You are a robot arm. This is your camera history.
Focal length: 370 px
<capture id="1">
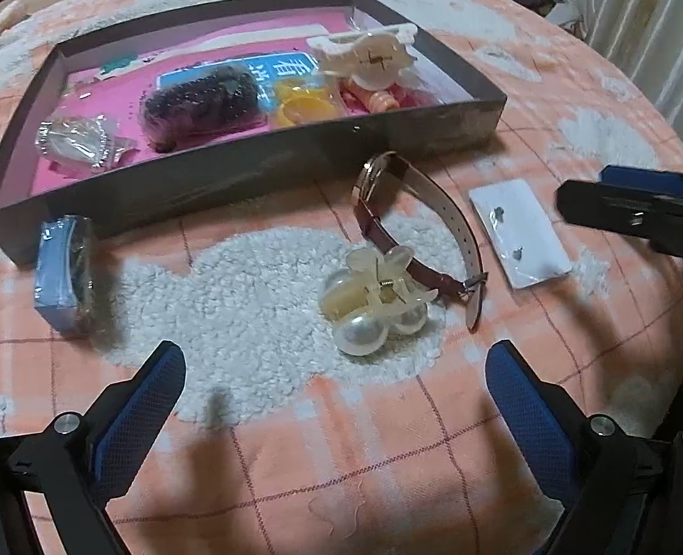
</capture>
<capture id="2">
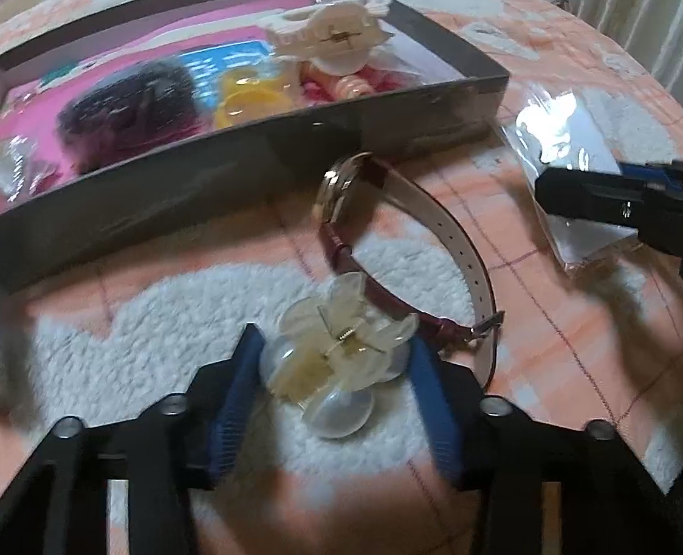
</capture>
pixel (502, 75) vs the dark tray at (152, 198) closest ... the dark tray at (152, 198)
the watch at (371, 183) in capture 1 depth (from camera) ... 7.0 inches
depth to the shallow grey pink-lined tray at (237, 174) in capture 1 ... 6.4 inches
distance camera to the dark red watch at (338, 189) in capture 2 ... 5.1 inches
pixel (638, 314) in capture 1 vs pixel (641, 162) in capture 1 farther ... pixel (641, 162) in capture 1
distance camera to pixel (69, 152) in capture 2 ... 5.2 inches
